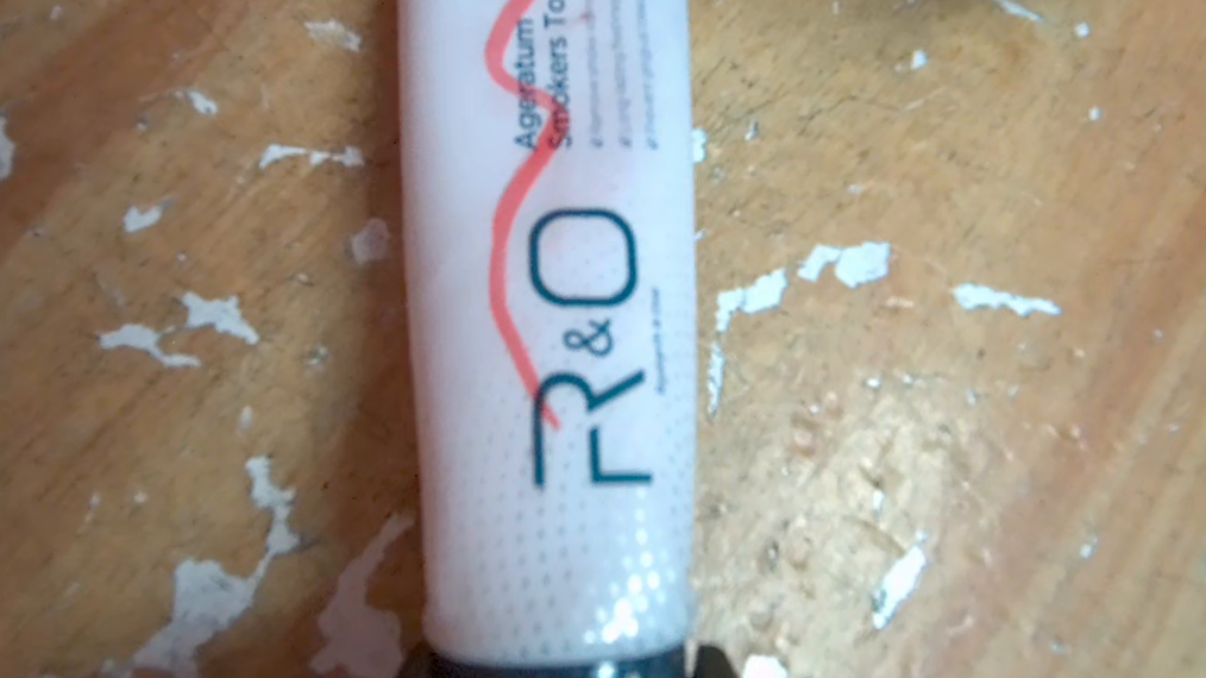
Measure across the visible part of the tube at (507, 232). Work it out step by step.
Actual size ~ 3.6 cm
Endpoints: (406, 236), (692, 226)
Apparent size = sqrt((692 - 406)**2 + (236 - 226)**2) = 286 px
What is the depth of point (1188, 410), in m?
0.134
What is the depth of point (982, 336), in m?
0.128
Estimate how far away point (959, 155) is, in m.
0.134
